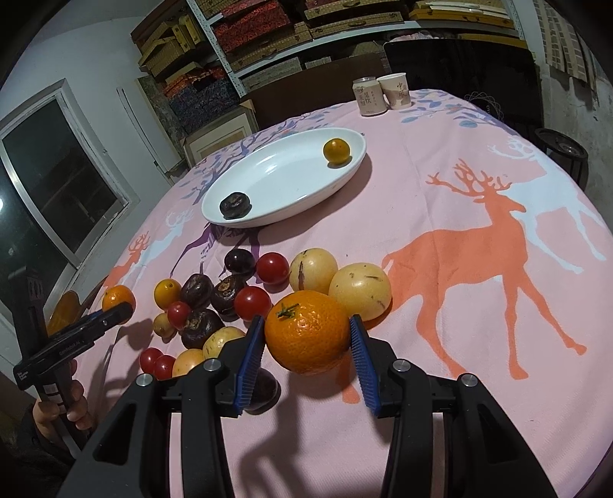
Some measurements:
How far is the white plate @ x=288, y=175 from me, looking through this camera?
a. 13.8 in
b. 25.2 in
a. 13.8 in
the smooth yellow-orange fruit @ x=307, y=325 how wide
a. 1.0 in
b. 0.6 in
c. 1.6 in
c. 1.6 in
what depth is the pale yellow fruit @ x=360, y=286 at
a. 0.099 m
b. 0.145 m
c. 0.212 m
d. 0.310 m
b. 0.145 m
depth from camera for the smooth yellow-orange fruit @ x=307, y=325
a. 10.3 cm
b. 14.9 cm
a. 10.3 cm
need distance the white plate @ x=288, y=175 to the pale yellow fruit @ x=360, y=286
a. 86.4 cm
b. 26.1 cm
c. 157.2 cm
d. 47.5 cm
b. 26.1 cm
